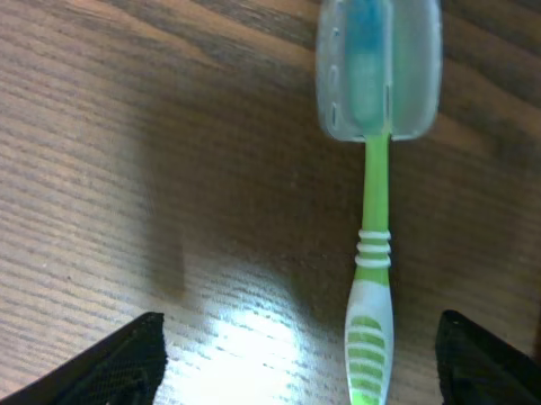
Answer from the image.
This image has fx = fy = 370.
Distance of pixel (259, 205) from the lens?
About 101 millimetres.

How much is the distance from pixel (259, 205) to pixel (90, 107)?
About 52 millimetres.

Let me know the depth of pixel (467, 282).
About 100 millimetres.

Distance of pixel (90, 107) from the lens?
About 100 millimetres.

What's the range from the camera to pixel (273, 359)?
About 110 millimetres.

